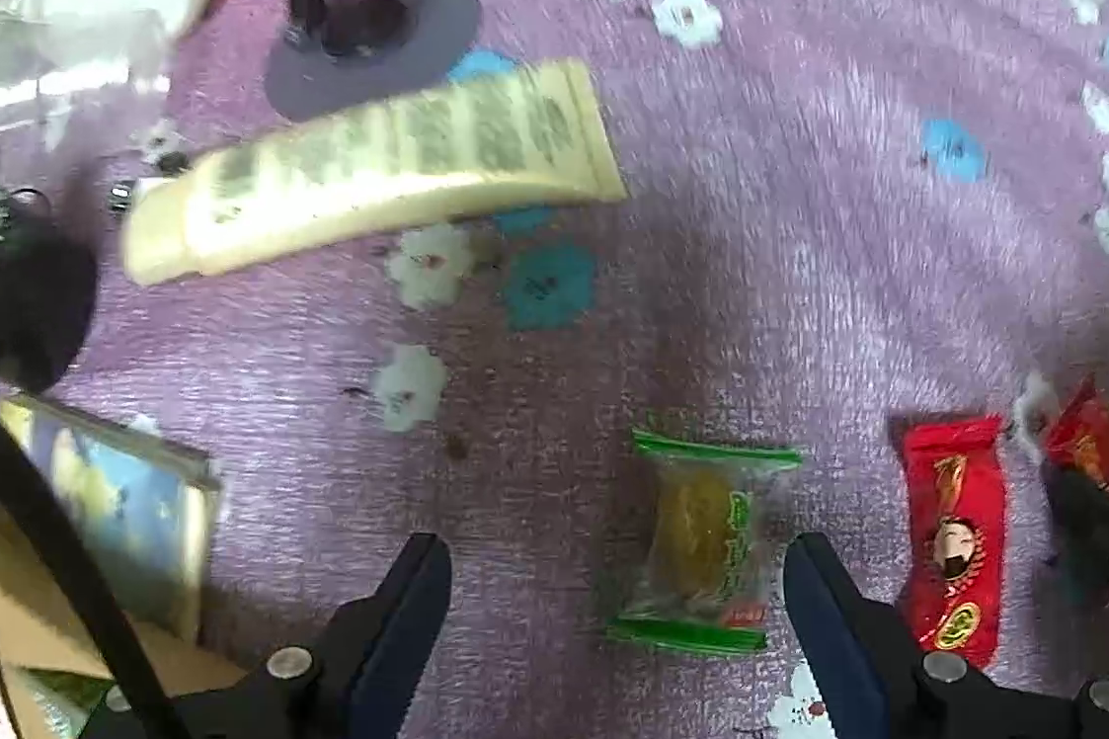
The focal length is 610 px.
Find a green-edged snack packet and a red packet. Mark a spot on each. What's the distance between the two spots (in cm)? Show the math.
Green-edged snack packet: at (700, 598), depth ≈ 13.5 cm
Red packet: at (953, 469), depth ≈ 12.9 cm
Gap across the image ≈ 6.8 cm
Depth gap = 13.5 − 12.9 = 0.6 cm
Straight-line distance = √(gap across the image² + depth gap²) = √(6.8² + 0.6²) = 6.8 cm
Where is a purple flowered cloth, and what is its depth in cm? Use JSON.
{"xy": [930, 170], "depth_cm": 16.4}
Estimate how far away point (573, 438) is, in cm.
14.2
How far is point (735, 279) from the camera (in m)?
0.153
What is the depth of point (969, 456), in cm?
13.1
